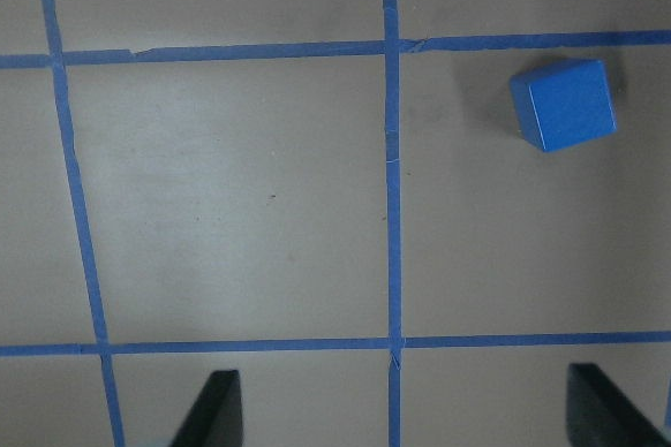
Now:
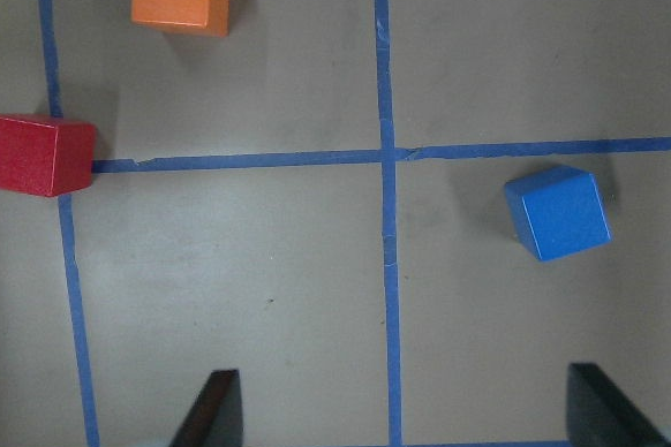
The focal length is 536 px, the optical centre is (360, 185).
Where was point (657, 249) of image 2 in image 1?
[661, 146]
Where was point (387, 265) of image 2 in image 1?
[390, 161]
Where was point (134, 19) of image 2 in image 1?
out of view
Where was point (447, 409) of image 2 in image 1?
[446, 303]
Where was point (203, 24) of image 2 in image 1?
out of view
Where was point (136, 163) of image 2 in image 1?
[133, 53]
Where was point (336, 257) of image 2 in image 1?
[338, 152]
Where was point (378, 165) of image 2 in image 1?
[381, 57]
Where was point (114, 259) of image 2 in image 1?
[114, 154]
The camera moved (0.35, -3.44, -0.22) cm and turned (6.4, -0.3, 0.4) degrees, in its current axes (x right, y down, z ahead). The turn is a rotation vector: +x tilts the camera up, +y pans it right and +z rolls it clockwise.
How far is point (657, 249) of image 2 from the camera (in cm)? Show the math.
In image 1: (661, 146)
Lens distortion: small
With the camera's turn undone = (661, 146) rotated by (-6.4, 0.3, -0.4) degrees = (664, 204)
Parallax in y = 204 − 249 = -45 px
Pixels from centre = 204 − 185 = 19 px
Depth = (focal length × move down − pixels from centre × move ahead) / parallax = (536 × (-3.44) − 19 × (-0.22)) / (-45) = (-1843.84 − (-4.18)) / (-45) = -1839.66 / (-45) = 40.9 cm
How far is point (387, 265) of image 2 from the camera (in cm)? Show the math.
In image 1: (390, 161)
Lens distortion: small
With the camera's turn undone = (390, 161) rotated by (-6.4, 0.3, -0.4) degrees = (393, 221)
Parallax in y = 221 − 265 = -44 px
Pixels from centre = 221 − 185 = 36 px
Depth = (focal length × move down − pixels from centre × move ahead) / parallax = (536 × (-3.44) − 36 × (-0.22)) / (-44) = (-1843.84 − (-7.92)) / (-44) = -1835.92 / (-44) = 41.7 cm
